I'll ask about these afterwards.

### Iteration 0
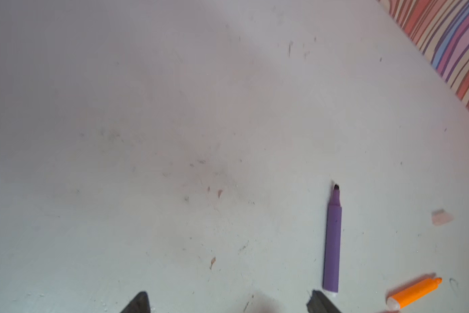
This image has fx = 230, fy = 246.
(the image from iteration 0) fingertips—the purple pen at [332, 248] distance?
21.6 centimetres


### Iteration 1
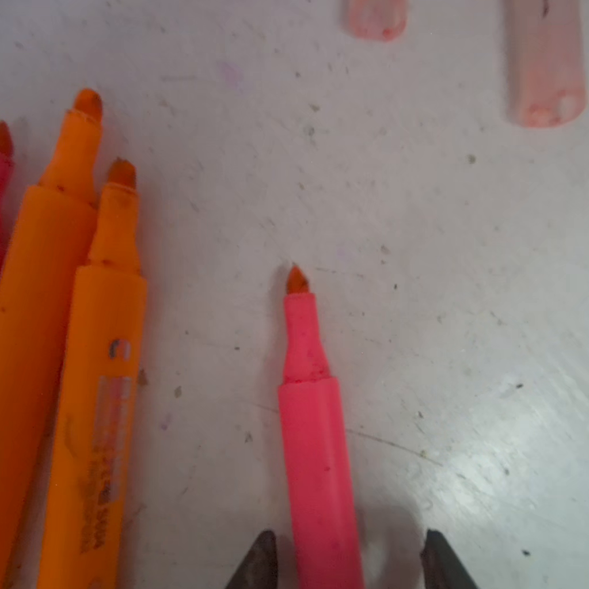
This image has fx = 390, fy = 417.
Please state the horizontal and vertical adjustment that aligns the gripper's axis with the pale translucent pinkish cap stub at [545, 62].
Right 5.6 centimetres; up 10.3 centimetres

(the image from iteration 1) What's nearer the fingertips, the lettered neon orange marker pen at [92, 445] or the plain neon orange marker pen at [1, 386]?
The lettered neon orange marker pen

